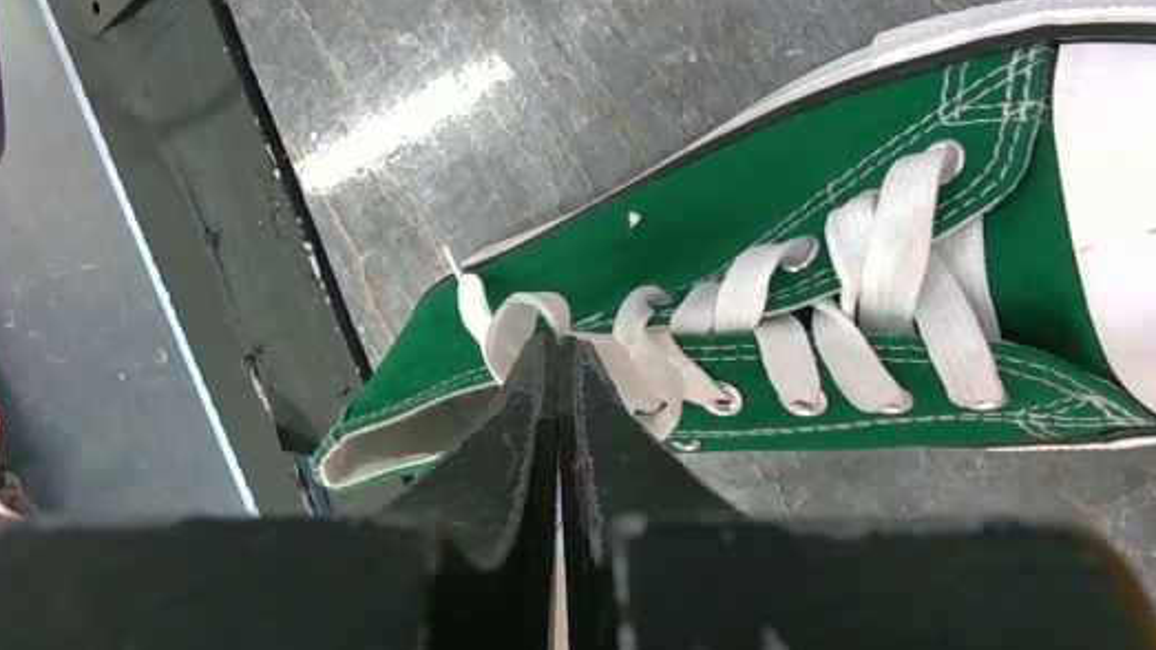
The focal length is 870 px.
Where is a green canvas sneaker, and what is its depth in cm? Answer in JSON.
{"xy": [997, 233], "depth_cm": 16.0}
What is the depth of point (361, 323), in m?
0.344
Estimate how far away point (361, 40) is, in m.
0.303
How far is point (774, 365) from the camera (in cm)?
17.5
